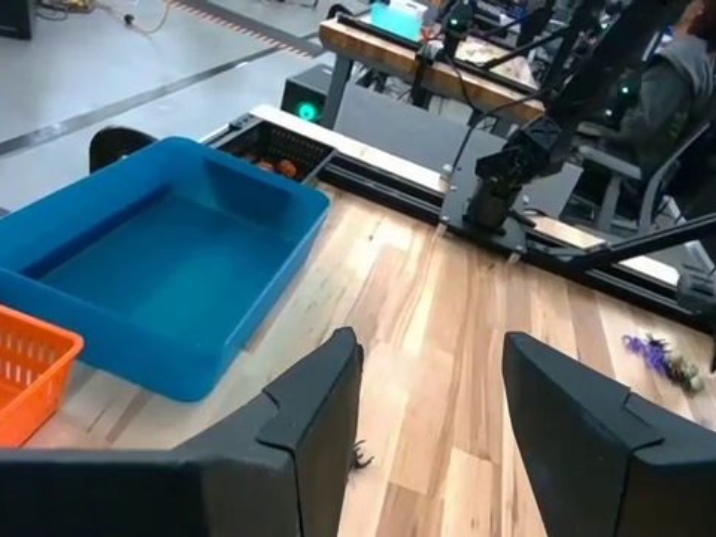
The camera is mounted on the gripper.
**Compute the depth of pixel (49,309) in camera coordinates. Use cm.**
33 centimeters

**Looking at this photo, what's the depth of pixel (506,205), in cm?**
64 centimeters

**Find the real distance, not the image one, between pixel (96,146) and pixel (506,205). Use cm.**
49 centimeters

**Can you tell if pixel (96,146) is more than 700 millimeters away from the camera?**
no

